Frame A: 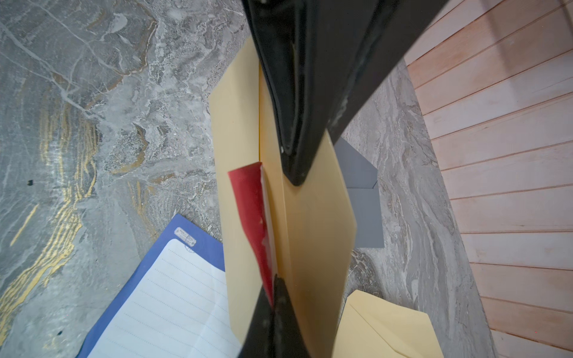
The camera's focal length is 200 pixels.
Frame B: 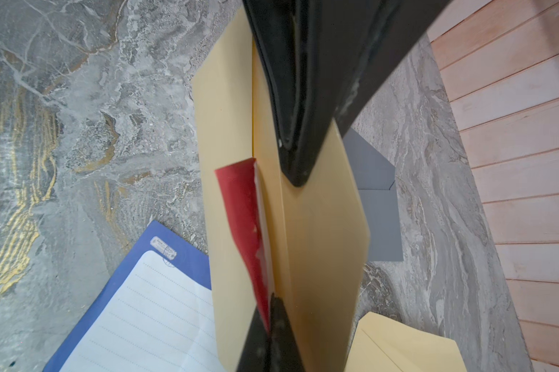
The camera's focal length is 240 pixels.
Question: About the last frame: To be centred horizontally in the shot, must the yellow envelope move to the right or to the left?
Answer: left

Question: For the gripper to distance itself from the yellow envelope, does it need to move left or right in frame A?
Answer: left

